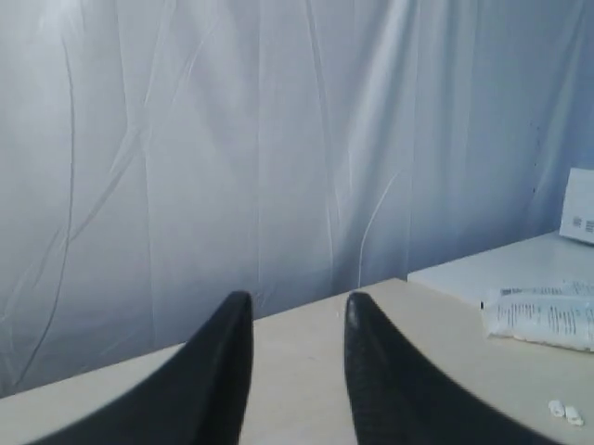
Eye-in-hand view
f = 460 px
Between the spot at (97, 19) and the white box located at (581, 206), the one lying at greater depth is the white box located at (581, 206).
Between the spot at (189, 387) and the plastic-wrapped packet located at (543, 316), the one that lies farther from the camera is the plastic-wrapped packet located at (543, 316).
